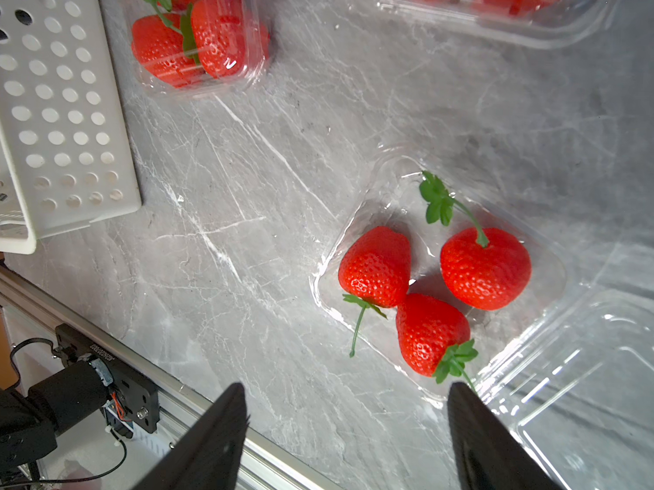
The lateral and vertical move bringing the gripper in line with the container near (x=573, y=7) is 0.095 m to the right and 0.112 m up.
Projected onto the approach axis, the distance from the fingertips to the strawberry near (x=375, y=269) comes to 0.070 m.
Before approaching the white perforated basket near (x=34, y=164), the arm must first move 0.220 m to the left and 0.036 m up.
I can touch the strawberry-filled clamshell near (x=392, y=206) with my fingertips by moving 0.026 m to the right, 0.021 m up and 0.103 m forward.
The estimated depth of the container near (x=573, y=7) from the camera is 0.124 m.
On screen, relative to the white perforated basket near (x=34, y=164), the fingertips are lower.
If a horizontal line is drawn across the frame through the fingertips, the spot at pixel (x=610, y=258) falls above it.
